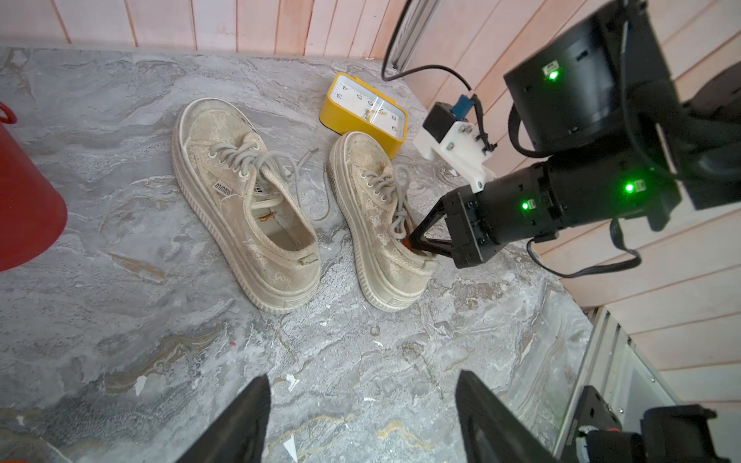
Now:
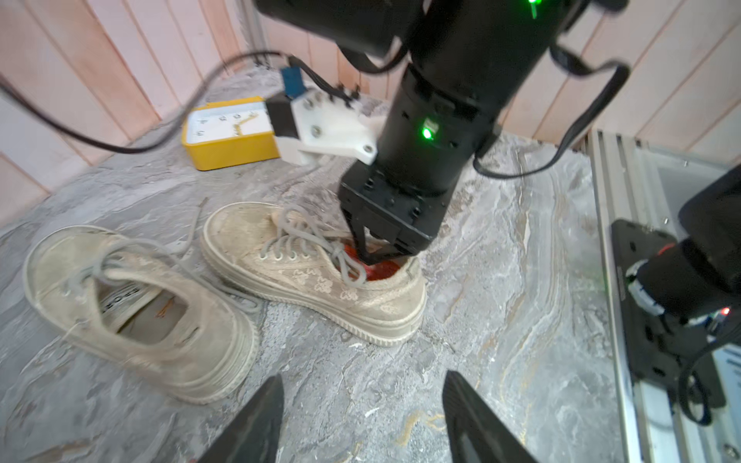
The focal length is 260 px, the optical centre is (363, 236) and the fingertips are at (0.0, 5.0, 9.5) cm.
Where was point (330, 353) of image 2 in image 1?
[358, 336]
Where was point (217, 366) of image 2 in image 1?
[297, 291]
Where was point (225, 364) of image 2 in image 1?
[301, 293]
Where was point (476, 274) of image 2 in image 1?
[480, 353]
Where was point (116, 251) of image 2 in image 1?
[272, 157]
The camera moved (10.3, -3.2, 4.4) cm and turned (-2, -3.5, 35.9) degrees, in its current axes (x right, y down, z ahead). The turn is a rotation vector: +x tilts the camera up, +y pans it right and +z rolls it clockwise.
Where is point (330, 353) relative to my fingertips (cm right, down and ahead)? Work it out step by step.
Match in image 1: (358, 336)
Lens distortion: small
Without the rotation = (358, 336) rotated by (2, 3.5, -35.9) degrees = (429, 306)
Disparity in x = 429 - 330 = 99 px
Pixels from centre = 429 - 363 = 66 px
Depth = (focal length * move right - pixels from centre * move ahead) / disparity = (260 * 10.3 - 66 * 4.4) / 99 = (2678 - 290.4) / 99 = 2387.6 / 99 = 24.1 cm
Right of the camera ≈ -3.1 cm
Down from the camera ≈ 10.1 cm
Offset = (right, down, depth) - fingertips = (-3.1, 10.1, 24.1) - (0.0, 5.0, 9.5) = (-3.1, 5.1, 14.6) cm
Would closing now pinch that exact spot? no
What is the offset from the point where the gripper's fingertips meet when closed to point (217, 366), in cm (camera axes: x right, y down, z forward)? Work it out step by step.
Match in image 1: (297, 291)
Lens distortion: small
Without the rotation = (297, 291) rotated by (2, 3.5, -35.9) degrees = (354, 305)
Disparity in x = 354 - 217 = 137 px
Pixels from centre = 354 - 363 = -9 px
Depth = (focal length * move right - pixels from centre * move ahead) / disparity = (260 * 10.3 - (-9) * 4.4) / 137 = (2678 - (-39.6)) / 137 = 2717.6 / 137 = 19.8 cm
Right of the camera ≈ -11.1 cm
Down from the camera ≈ 9.3 cm
Offset = (right, down, depth) - fingertips = (-11.1, 9.3, 19.8) - (0.0, 5.0, 9.5) = (-11.1, 4.3, 10.3) cm
Would closing now pinch that exact spot? no
